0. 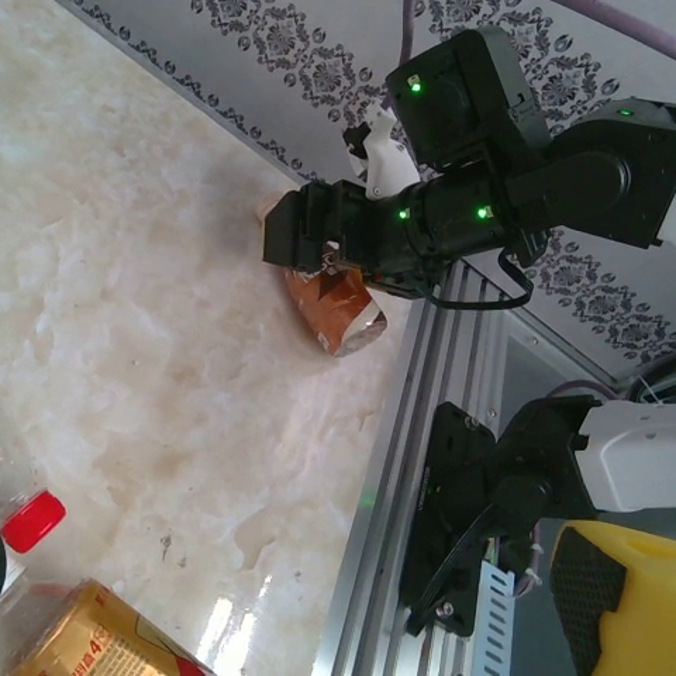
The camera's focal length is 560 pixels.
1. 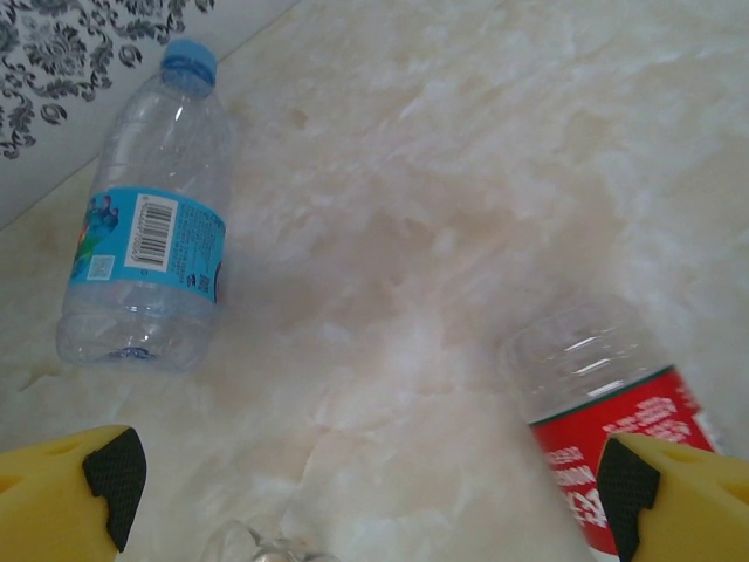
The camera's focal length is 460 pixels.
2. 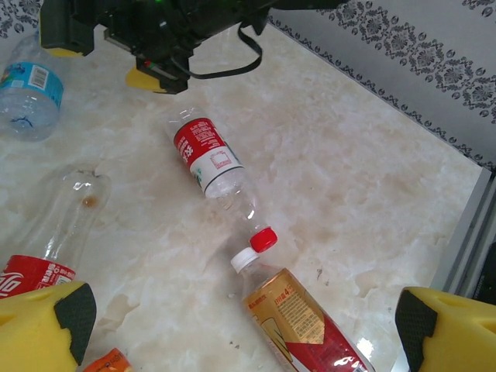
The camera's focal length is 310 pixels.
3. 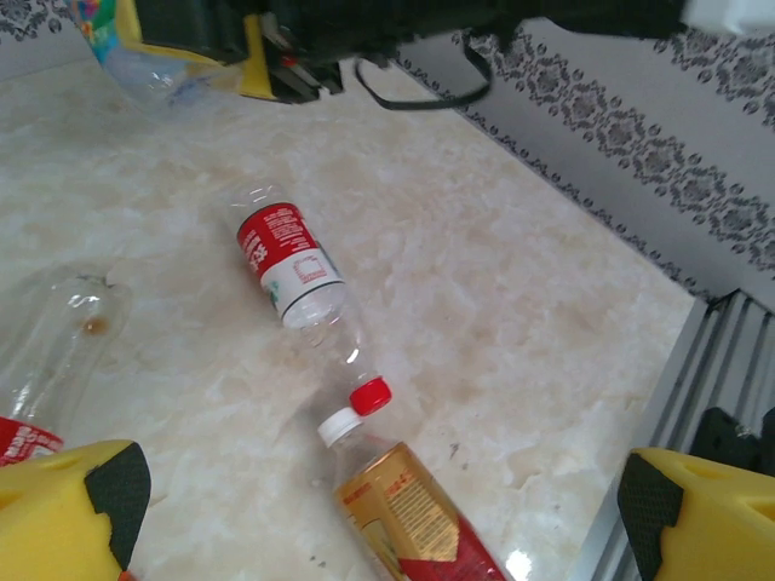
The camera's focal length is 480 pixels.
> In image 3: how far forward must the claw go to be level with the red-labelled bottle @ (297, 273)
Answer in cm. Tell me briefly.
Roughly 28.1 cm ahead of the tips.
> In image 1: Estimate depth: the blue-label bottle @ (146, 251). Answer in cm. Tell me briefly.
Estimated at 21.3 cm.
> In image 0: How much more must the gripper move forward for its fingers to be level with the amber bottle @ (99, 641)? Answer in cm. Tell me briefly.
10.2 cm from the fingertips.
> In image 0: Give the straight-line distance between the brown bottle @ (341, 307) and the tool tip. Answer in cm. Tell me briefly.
Around 37.2 cm to the brown bottle @ (341, 307).
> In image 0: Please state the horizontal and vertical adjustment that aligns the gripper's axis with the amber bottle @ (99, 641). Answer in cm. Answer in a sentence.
Correction is 8.4 cm to the left and 16.9 cm down.
